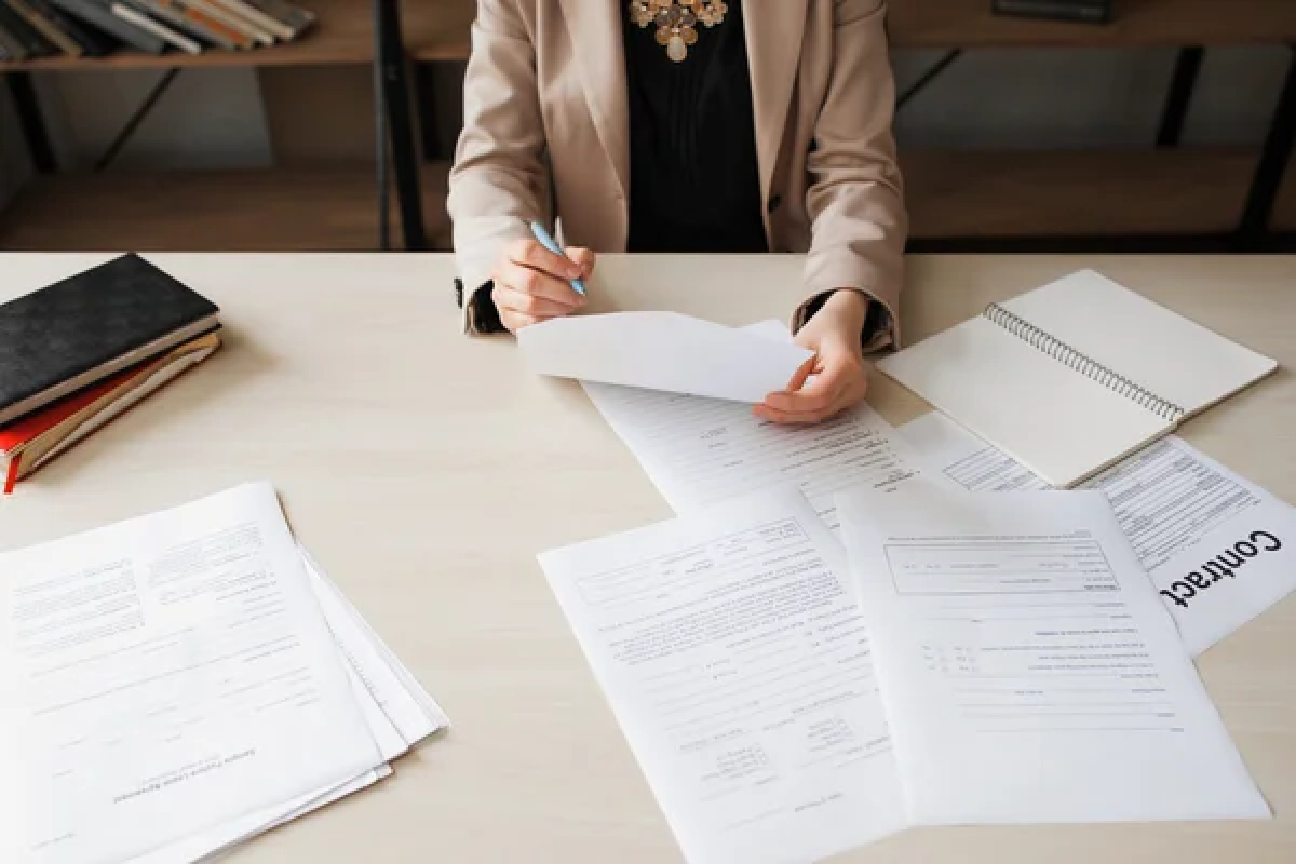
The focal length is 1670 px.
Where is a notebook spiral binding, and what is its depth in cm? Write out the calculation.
Position in the image: (1081, 361)
Edges: (986, 307), (1182, 415)
Size in the image = sqrt((1182 - 986)**2 + (415 - 307)**2) = 224 px
Physical size ~ 19.1 cm
Depth = focal length * physical size / size in the image = 1670 * 19.1 / 224 = 142.4 cm
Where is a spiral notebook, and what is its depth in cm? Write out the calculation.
Position in the image: (1076, 374)
Edges: (882, 370), (1275, 366)
Size in the image = sqrt((1275 - 882)**2 + (370 - 366)**2) = 393 px
Physical size ~ 33.3 cm
Depth = focal length * physical size / size in the image = 1670 * 33.3 / 393 = 141.5 cm
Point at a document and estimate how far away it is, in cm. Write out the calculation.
Position in the image: (1033, 666)
Edges: (847, 493), (1266, 817)
Size in the image = sqrt((1266 - 847)**2 + (817 - 493)**2) = 530 px
Physical size ~ 36.9 cm
Depth = focal length * physical size / size in the image = 1670 * 36.9 / 530 = 116.3 cm
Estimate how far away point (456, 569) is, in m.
1.24
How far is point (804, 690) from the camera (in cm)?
115.2
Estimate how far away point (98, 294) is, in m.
1.44
